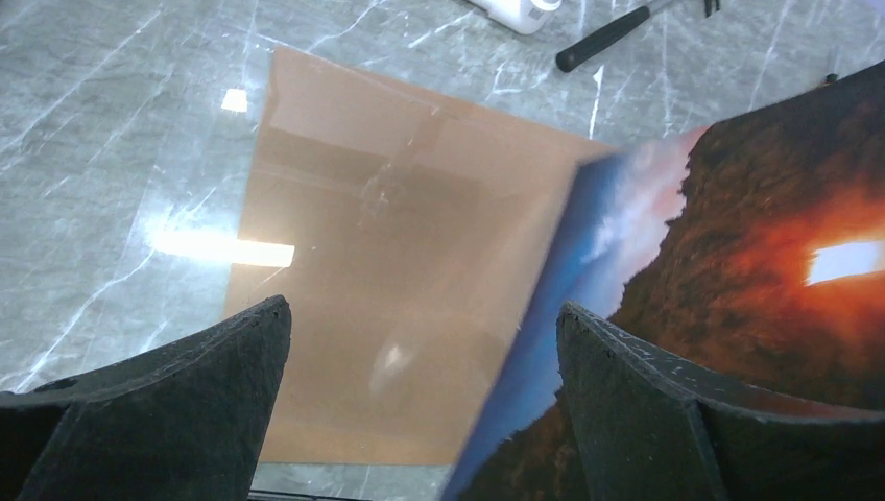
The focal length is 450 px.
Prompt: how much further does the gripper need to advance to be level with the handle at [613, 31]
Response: For the fingertips to be even with the handle at [613, 31], the arm must advance 37.3 centimeters.

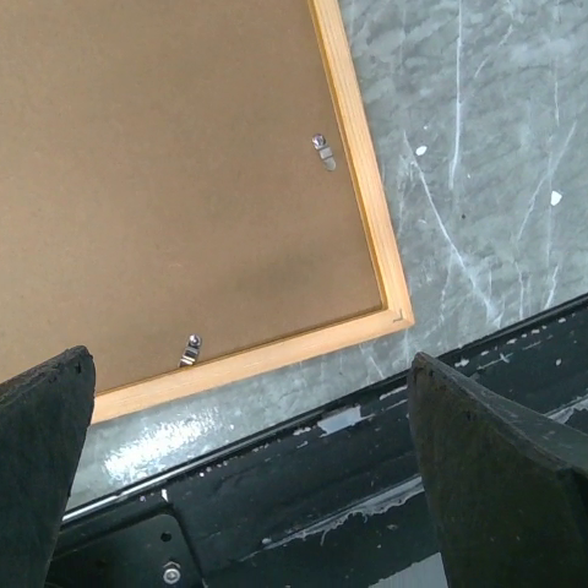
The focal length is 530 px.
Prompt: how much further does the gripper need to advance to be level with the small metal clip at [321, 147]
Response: For the fingertips to be even with the small metal clip at [321, 147], the arm must advance 19.5 centimeters.

